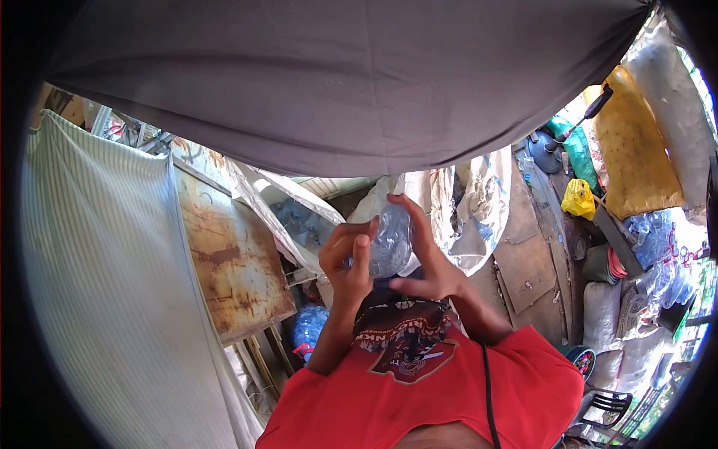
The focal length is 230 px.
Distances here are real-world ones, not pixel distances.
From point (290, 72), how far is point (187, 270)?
1.767ft

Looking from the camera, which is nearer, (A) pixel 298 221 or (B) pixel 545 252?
(A) pixel 298 221

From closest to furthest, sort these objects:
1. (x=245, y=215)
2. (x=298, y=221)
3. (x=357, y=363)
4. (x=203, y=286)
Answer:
(x=357, y=363), (x=203, y=286), (x=245, y=215), (x=298, y=221)

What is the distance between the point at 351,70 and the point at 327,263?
1.281ft

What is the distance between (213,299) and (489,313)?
0.781 meters

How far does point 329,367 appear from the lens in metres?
0.320

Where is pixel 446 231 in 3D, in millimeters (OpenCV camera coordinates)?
(343, 105, 1061)

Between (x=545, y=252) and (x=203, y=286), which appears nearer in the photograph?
(x=203, y=286)

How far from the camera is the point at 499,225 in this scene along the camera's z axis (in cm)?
123.9

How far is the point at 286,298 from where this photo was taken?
1148 millimetres

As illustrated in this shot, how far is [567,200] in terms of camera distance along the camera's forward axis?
140.6cm

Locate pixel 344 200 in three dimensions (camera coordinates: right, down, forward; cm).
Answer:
(-20.8, -5.8, 157.2)

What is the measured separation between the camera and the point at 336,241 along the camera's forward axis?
28.5cm

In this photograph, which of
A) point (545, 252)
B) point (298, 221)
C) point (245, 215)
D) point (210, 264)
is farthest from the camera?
point (545, 252)

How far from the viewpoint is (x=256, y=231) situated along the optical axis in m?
1.145

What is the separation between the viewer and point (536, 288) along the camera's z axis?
1.311 meters

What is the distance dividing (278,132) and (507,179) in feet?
3.443

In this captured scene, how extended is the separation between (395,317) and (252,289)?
707 mm

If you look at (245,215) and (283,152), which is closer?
(283,152)

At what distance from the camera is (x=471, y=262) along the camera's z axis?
3.878 feet

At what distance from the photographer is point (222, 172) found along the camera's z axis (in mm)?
897

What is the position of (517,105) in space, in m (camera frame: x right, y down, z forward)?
(0.547, -0.396, 0.686)

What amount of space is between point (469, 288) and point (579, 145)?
2.063m
